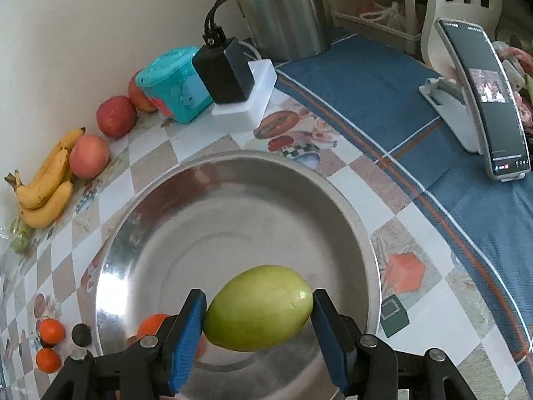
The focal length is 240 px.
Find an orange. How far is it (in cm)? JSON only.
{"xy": [150, 325], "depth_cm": 15.7}
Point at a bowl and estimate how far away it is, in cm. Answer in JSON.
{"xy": [356, 230], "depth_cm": 13.8}
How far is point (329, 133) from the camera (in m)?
0.215
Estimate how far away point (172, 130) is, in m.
0.297
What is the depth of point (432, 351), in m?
0.061
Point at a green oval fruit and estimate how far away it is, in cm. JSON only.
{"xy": [259, 307], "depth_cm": 9.5}
